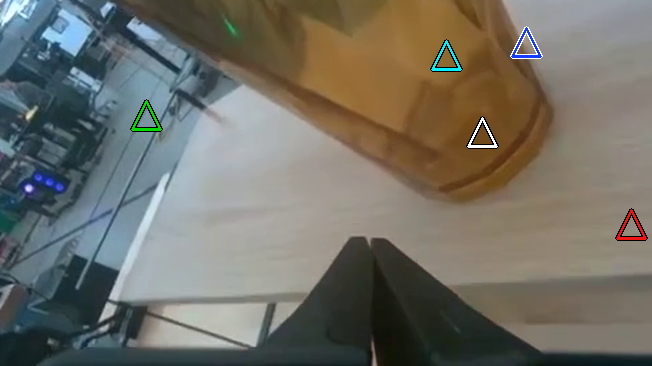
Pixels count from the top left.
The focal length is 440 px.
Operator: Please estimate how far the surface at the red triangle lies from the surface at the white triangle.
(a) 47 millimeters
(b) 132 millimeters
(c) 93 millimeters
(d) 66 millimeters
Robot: (a)
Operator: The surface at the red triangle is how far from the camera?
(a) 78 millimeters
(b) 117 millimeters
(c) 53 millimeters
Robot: (b)
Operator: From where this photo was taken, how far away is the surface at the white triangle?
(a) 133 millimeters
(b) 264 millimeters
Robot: (a)
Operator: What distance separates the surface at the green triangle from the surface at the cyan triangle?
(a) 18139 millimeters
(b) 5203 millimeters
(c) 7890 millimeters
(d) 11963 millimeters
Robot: (b)
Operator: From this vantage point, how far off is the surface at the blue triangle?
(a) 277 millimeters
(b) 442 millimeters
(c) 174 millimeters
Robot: (c)
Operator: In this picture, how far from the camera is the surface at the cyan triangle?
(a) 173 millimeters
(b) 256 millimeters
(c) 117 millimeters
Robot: (c)
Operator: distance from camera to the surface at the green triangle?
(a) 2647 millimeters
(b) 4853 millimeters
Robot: (b)
